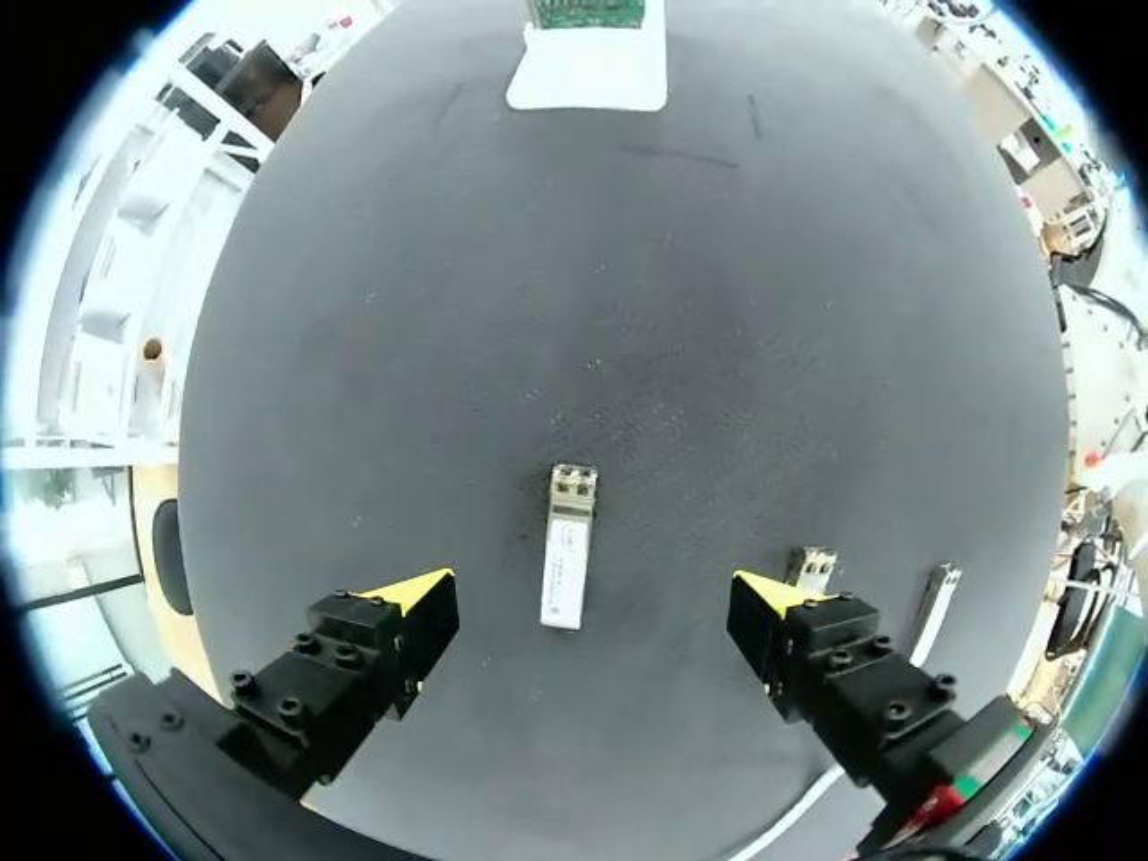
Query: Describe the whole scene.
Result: A wide-angle view looks down at a dark grey table, with two black gripper fingers reaching in from the bottom. Small silver modules lie between the fingers and off to the right, and a white item with a green circuit board sits at the far edge. Cluttered shelves and work surfaces are visible around the table.
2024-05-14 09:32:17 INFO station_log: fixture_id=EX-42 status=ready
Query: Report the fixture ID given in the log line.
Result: The fixture ID is EX-42.
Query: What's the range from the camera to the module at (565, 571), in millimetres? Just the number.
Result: 122
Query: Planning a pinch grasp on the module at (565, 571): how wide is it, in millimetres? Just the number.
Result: 14
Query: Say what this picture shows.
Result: A black two-fingered gripper with yellow-edged tips is held over a dark grey tabletop with a few small metal modules on it.
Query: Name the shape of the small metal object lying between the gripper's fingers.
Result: A long, narrow rectangular block
